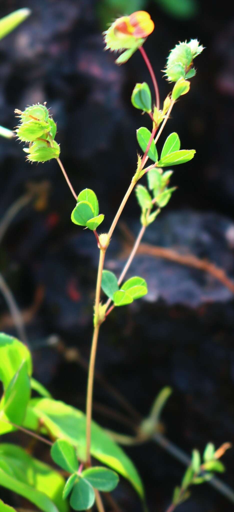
<question>How far does the camera sit from the green bracted flower head at (182, 60)?
1) 66.6 centimeters 2) 136.4 centimeters 3) 15.9 centimeters 4) 32.5 centimeters</question>
<answer>3) 15.9 centimeters</answer>
<question>farther from camera: the orange flower or the slender stem at (92, 360)?
1) the slender stem 2) the orange flower</question>
<answer>1) the slender stem</answer>
<question>Edge to edge, how wide is the green bracted flower head at (182, 60)?</question>
<answer>0.8 centimeters.</answer>
<question>What would you say the width of the reddish stem at (151, 75) is?</question>
<answer>0.1 centimeters.</answer>
<question>longest dimension the green bracted flower head at (182, 60)</question>
<answer>1.4 centimeters.</answer>
